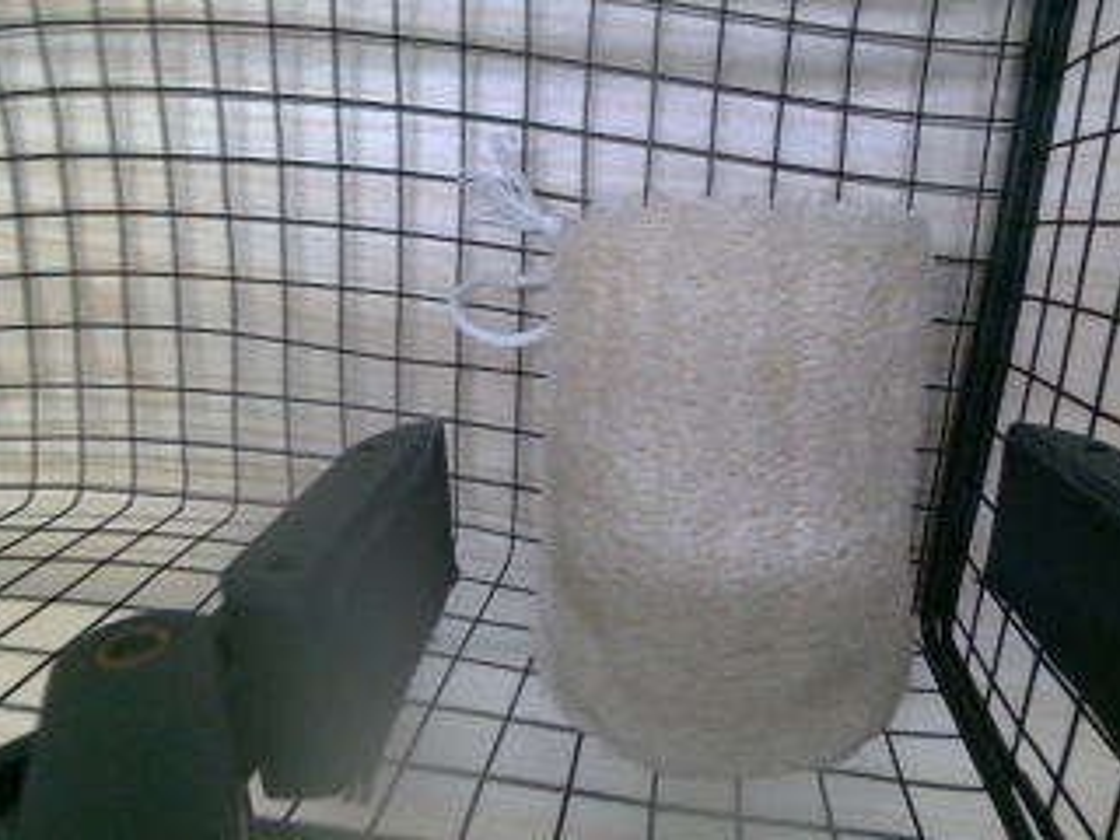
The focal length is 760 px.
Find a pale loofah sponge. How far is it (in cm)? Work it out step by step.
Pixel: (740, 355)
Opposite edges: (723, 776), (743, 205)
Apparent span = √((743 - 723)² + (776 - 205)²) = 571 px
Actual span ≈ 7.8 cm
Distance = focal length × actual span / apparent span = 760 × 7.8 / 571 = 10.4 cm
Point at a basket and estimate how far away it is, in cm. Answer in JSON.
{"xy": [197, 243], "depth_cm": 16.7}
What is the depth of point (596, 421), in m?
0.10
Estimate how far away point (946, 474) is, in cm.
15.9
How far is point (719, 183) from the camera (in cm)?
15.1
